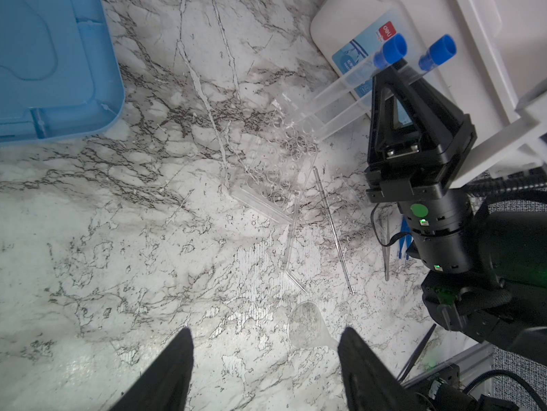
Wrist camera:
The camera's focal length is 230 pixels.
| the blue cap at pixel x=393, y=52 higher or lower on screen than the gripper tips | higher |
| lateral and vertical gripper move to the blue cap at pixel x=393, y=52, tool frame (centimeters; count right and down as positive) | 10, -11 |
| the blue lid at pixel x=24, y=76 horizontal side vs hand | left |
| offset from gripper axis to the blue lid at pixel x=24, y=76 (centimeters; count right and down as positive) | -19, -10 |
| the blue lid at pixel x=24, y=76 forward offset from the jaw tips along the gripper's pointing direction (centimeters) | 15 |
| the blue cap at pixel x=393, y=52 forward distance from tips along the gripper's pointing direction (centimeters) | 14 |
